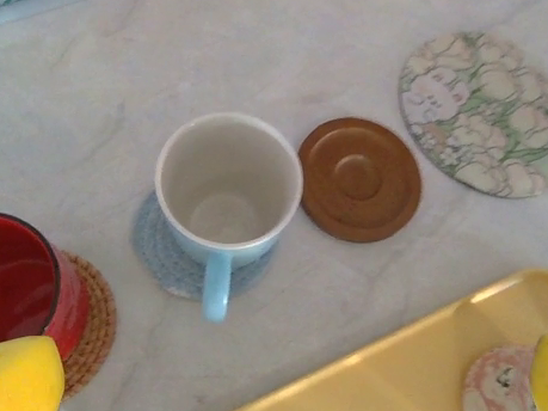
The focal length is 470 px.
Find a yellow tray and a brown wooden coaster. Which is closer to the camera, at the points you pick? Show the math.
Yellow tray: at (379, 409), depth ~ 33.1 cm
Brown wooden coaster: at (361, 170), depth ~ 39.6 cm
Comparison: 33.1 < 39.6
Closer to the camera: yellow tray
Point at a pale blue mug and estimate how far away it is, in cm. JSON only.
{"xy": [228, 171], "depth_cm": 32.7}
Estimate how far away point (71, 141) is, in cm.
37.2
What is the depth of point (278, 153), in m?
0.284
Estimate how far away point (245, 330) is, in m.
0.339
